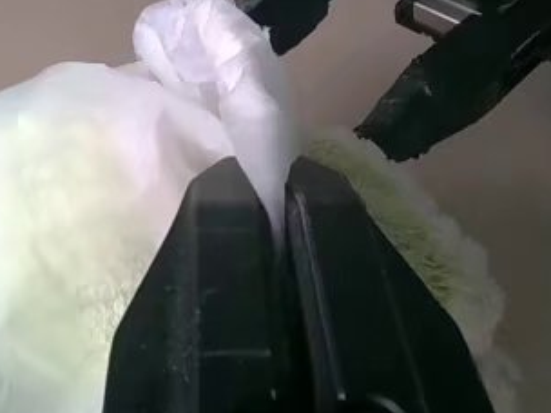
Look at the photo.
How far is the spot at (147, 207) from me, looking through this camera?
109 mm.
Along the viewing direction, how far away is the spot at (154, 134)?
111 mm.
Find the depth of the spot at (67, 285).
109 mm.
